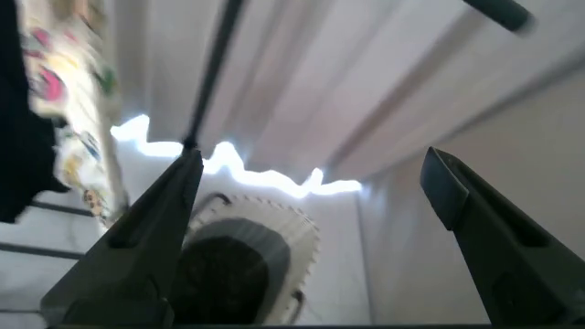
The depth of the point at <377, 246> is 1.386 metres.
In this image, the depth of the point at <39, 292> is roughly 0.866 metres.
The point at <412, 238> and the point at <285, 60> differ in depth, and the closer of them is the point at <285, 60>.
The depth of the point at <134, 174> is 1.113 metres.
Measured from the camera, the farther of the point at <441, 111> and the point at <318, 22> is the point at <441, 111>.
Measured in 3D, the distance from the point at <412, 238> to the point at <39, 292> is 1.319 metres.
